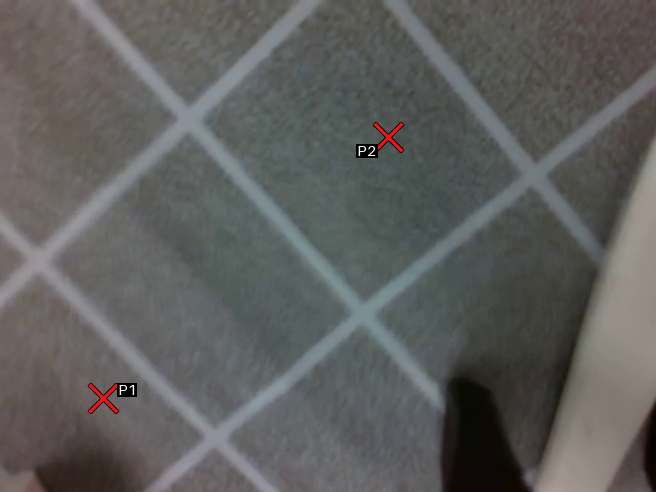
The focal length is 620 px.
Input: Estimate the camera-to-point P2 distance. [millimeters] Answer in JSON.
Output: {"estimate_mm": 114}
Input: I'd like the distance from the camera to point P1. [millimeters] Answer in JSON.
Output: {"estimate_mm": 123}
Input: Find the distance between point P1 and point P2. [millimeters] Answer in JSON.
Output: {"estimate_mm": 75}
